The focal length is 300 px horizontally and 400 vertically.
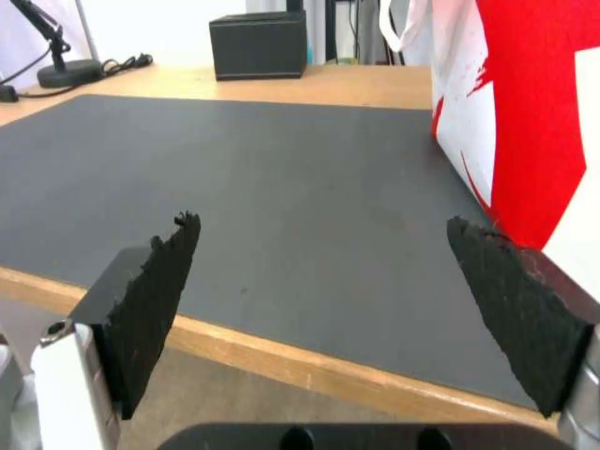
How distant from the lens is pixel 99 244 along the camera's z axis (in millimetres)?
309

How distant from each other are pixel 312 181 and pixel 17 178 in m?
0.41

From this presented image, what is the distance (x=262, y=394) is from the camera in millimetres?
1139

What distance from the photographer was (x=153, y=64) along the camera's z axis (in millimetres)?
907

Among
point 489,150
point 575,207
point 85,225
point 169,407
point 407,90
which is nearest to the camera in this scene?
point 575,207

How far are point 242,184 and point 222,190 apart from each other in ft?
0.08

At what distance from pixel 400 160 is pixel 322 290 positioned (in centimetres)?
20.7

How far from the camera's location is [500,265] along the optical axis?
0.10m

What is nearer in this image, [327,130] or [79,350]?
[79,350]

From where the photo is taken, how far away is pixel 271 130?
483 mm

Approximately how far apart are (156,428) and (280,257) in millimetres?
1078

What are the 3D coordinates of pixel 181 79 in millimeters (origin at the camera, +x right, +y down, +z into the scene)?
(-295, -261, 749)

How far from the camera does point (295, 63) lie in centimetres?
67.5

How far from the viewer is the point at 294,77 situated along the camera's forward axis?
0.68m

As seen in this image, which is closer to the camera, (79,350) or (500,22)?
(79,350)

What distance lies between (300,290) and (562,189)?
184 mm

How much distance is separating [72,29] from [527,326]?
4.151ft

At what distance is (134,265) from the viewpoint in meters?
0.10

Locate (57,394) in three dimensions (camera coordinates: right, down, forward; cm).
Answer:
(-5.3, 2.9, 6.5)

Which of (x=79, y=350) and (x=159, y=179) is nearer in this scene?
(x=79, y=350)

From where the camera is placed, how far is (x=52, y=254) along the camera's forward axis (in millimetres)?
302

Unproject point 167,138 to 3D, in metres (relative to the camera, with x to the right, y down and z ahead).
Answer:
(-0.214, -0.099, 0.488)

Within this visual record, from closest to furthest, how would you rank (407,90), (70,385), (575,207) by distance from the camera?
(70,385), (575,207), (407,90)
